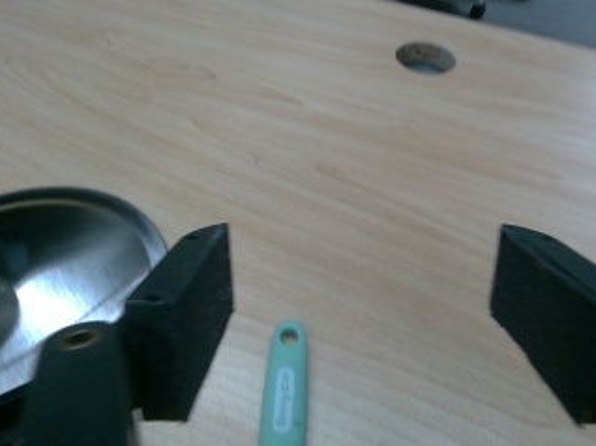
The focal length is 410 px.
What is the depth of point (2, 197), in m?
0.22
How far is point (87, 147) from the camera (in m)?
0.25
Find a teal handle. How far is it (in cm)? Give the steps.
Location: (282, 426)
Edge pixels: (265, 385), (306, 385)
Size in pixels = 306 - 265 = 41 px
Actual size ≈ 1.6 cm
Distance = focal length · actual size / size in pixels = 410 · 1.6 / 41 = 16.0 cm
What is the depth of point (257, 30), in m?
0.35
